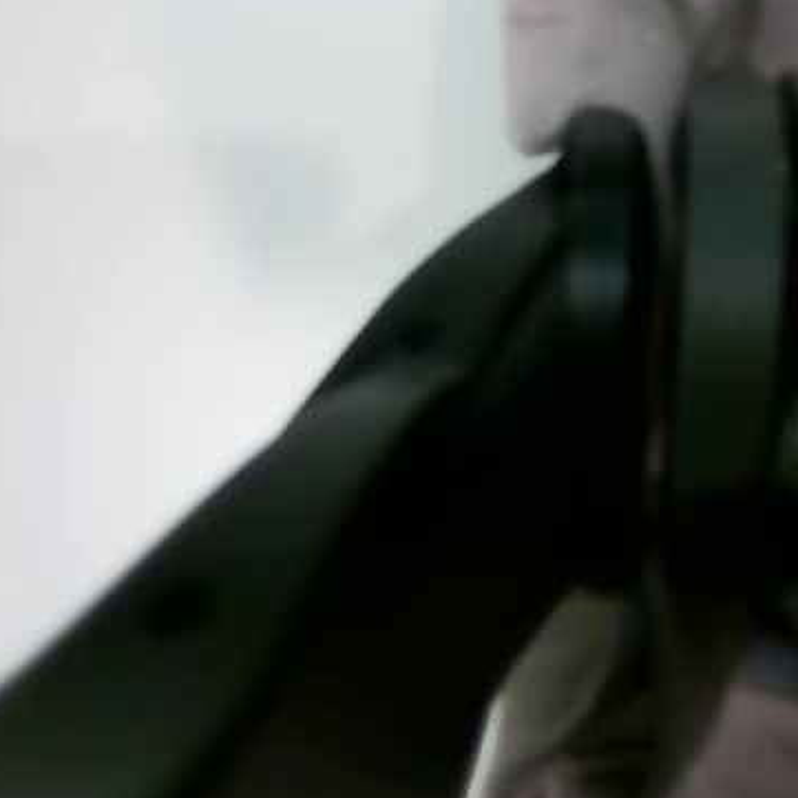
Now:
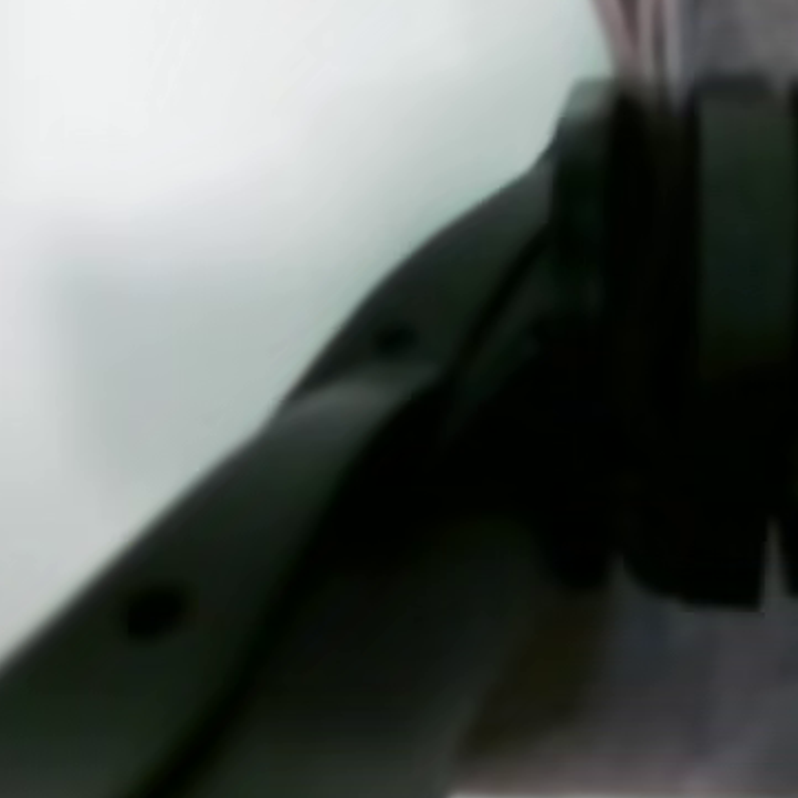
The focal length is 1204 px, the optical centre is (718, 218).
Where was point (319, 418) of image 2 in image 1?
on the gripper
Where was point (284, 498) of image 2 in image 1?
on the gripper
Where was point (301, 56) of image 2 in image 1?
out of view
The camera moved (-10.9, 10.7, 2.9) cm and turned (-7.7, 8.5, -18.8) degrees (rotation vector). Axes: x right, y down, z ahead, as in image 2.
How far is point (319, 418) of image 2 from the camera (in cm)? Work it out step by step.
In image 1: it moves with the camera, so can't triangulate
Estimated depth: about 7.8 cm
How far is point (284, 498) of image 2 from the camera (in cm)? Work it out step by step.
In image 1: it moves with the camera, so can't triangulate
Estimated depth: about 7.1 cm
